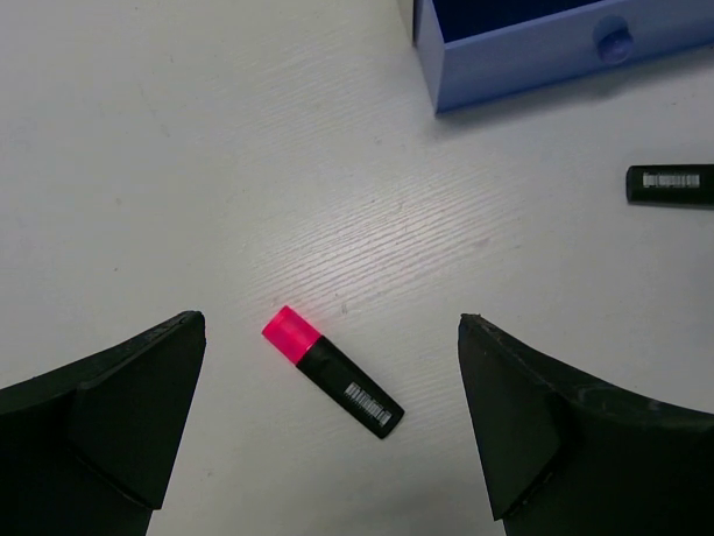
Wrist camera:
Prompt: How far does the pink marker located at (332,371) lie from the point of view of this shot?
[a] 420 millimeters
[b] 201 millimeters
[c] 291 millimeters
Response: [c] 291 millimeters

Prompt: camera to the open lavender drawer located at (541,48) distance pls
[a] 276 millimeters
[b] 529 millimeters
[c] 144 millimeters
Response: [a] 276 millimeters

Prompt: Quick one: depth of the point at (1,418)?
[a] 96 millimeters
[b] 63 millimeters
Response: [b] 63 millimeters

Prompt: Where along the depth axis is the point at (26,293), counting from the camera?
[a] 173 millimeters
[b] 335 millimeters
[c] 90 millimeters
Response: [b] 335 millimeters

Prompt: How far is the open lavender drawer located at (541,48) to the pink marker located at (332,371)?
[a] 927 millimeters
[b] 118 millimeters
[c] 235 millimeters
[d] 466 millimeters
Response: [c] 235 millimeters

